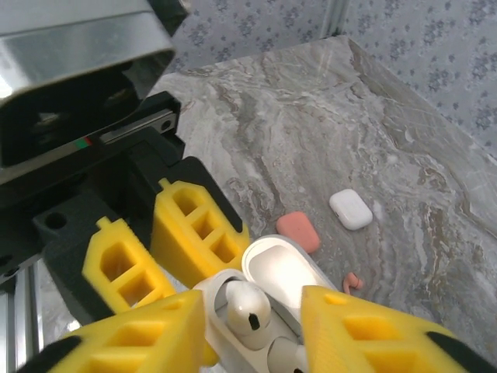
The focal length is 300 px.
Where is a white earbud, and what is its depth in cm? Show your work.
Location: (249, 306)
Edge pixels: (247, 282), (250, 348)
Span in the image = √((250 − 247)² + (348 − 282)²) = 66 px
True span ≈ 2.2 cm
Distance = focal length × true span ÷ span in the image = 300 × 2.2 ÷ 66 = 10.0 cm
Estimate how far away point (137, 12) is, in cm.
6.6
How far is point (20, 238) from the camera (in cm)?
10.7
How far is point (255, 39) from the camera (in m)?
0.723
